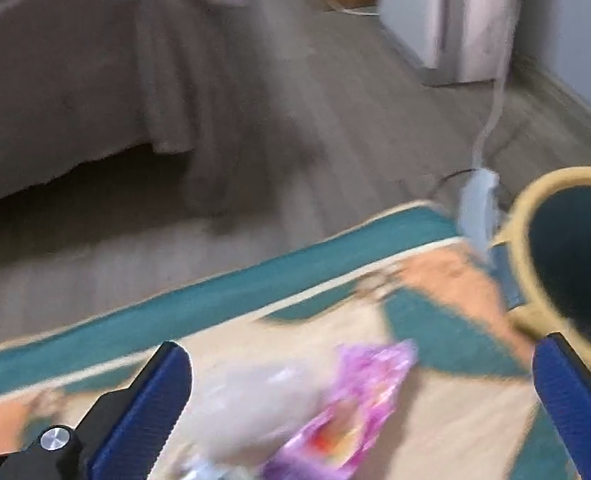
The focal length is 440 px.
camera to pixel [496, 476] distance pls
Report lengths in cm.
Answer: about 25.3 cm
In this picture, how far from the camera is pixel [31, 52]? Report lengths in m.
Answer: about 0.588 m
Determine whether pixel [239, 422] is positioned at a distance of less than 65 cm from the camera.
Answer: yes
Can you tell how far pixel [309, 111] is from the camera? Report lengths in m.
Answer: about 1.005 m
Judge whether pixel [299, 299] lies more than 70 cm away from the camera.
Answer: no
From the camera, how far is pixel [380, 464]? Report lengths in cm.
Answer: about 28.2 cm
